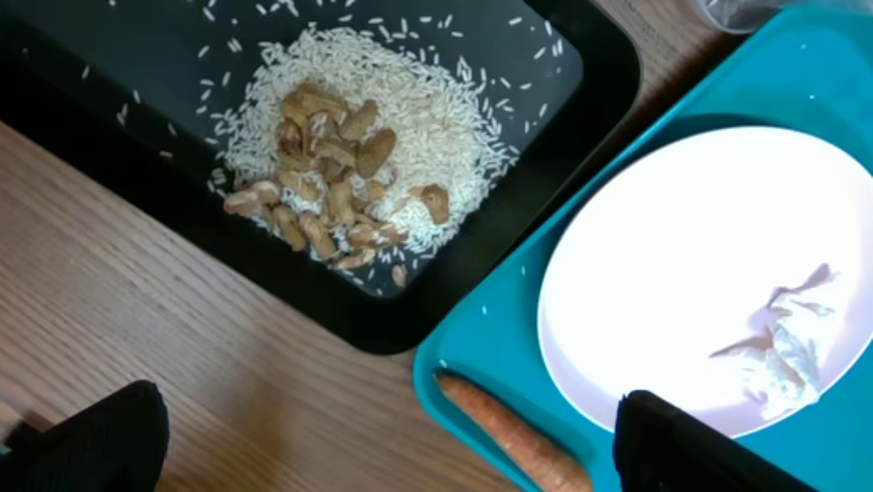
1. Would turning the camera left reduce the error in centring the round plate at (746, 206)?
No.
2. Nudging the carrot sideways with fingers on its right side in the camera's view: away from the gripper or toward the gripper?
Toward the gripper.
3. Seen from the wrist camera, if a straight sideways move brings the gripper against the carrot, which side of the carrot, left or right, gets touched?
Left.
